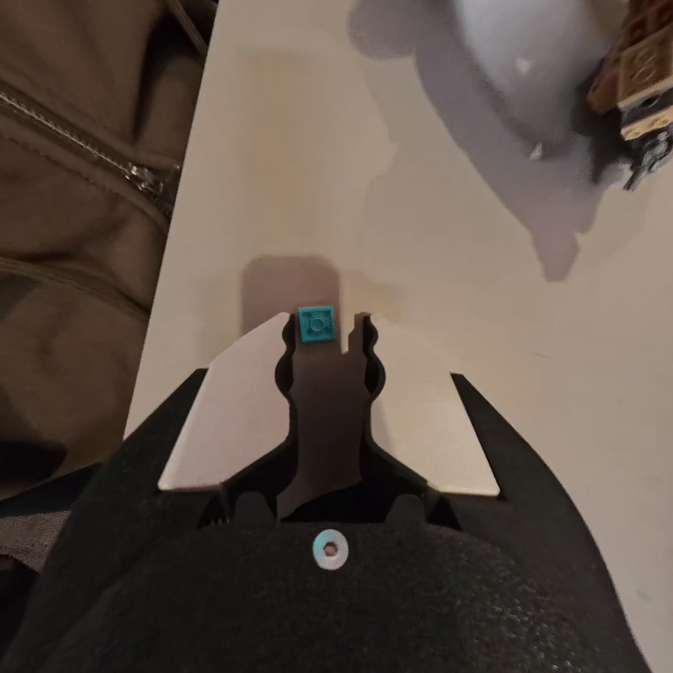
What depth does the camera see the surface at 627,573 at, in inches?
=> 6 inches
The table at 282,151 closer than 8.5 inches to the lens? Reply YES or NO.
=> YES
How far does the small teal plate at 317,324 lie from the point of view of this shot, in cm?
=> 14 centimetres
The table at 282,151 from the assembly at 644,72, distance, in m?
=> 0.16 metres
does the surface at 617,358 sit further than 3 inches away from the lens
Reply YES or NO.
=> YES
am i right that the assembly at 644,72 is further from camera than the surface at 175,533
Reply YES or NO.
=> YES
